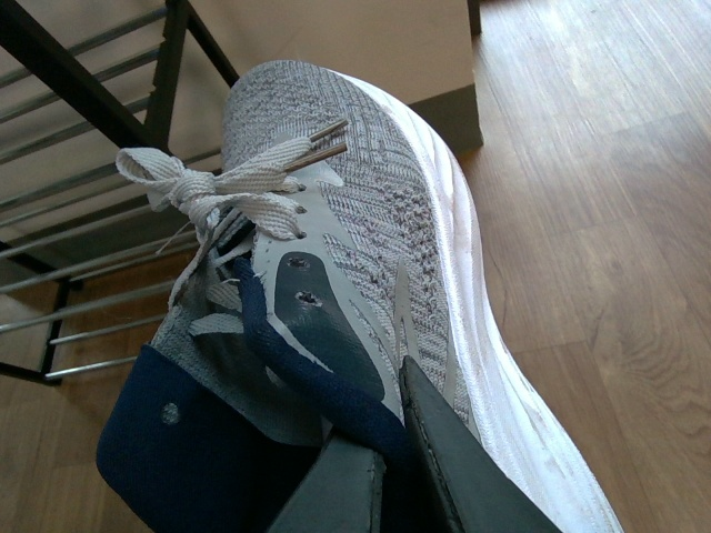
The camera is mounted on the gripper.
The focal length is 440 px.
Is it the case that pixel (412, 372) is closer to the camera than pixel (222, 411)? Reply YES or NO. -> YES
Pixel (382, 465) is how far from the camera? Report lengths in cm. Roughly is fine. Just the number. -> 7
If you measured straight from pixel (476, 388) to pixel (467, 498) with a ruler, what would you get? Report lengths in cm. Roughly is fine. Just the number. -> 7
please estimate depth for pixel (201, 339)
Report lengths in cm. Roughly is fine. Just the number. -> 11
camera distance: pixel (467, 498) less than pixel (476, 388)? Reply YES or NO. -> YES
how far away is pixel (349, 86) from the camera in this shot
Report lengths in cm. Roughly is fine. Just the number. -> 17
